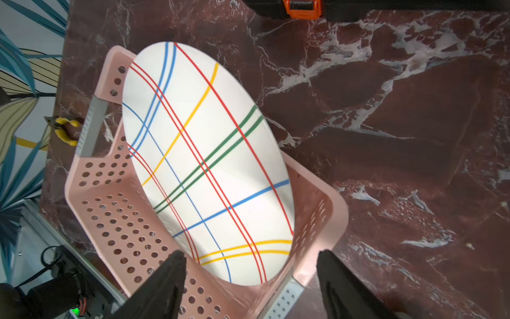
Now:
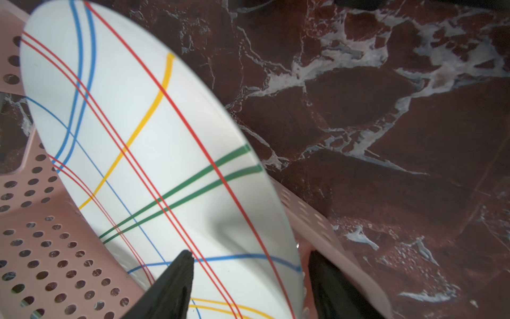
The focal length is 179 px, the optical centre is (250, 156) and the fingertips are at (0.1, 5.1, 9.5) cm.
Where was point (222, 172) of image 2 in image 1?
[243, 130]
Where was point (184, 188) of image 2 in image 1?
[220, 149]
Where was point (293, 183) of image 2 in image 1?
[305, 156]
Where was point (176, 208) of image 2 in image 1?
[213, 167]
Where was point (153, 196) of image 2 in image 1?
[198, 161]
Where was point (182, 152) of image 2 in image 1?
[219, 123]
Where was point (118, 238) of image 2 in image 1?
[168, 208]
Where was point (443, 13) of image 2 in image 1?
[411, 16]
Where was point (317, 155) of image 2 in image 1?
[323, 132]
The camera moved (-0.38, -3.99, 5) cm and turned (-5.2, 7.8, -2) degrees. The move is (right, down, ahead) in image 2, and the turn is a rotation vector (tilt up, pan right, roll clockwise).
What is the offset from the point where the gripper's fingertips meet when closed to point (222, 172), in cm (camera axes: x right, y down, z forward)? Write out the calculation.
Match in image 1: (243, 130)
Lens distortion: small
Corrected for the turn = (243, 130) rotated by (5.2, -7.8, 2) degrees = (219, 112)
Shift in y = 112 − 172 = -60 px
Pixels from centre = 112 − 156 = -44 px
Depth = (focal length × move down − pixels from centre × move ahead) ÷ shift = (179 × (-3.99) − (-44) × 5) ÷ (-60) = (-714.21 − (-220)) ÷ (-60) = -494.21 ÷ (-60) = 8.2 cm
Right of the camera = (x − centre x) × depth ÷ focal length = (222 − 250) × 8.2 ÷ 179 = -1.3 cm
Down from the camera = (y − centre y) × depth ÷ focal length = (172 − 156) × 8.2 ÷ 179 = 0.7 cm
From the fingertips = (right, down, depth) − fingertips = (-1.3, 0.7, 8.2) − (0.1, 5.1, 9.5) = (-1.4, -4.4, -1.3) cm
Between the fingers? no
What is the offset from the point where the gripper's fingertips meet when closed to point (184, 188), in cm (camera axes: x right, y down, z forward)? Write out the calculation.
Match in image 1: (220, 149)
Lens distortion: small
Corrected for the turn = (220, 149) rotated by (5.2, -7.8, 2) degrees = (194, 131)
Shift in y = 131 − 188 = -57 px
Pixels from centre = 131 − 156 = -25 px
Depth = (focal length × move down − pixels from centre × move ahead) ÷ shift = (179 × (-3.99) − (-25) × 5) ÷ (-57) = (-714.21 − (-125)) ÷ (-57) = -589.21 ÷ (-57) = 10.3 cm
Right of the camera = (x − centre x) × depth ÷ focal length = (184 − 250) × 10.3 ÷ 179 = -3.8 cm
Down from the camera = (y − centre y) × depth ÷ focal length = (188 − 156) × 10.3 ÷ 179 = 1.8 cm
From the fingertips = (right, down, depth) − fingertips = (-3.8, 1.8, 10.3) − (0.1, 5.1, 9.5) = (-3.9, -3.3, 0.8) cm
Between the fingers? no
